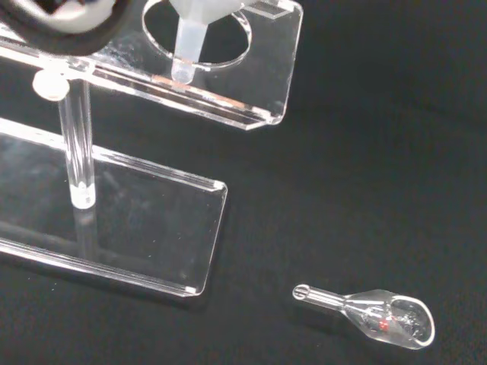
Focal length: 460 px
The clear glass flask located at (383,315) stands 1.0in high.
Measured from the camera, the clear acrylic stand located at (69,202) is 13.2in away.
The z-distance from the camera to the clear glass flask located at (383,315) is 13.3in.
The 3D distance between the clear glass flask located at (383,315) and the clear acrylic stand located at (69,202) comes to 9.5in.
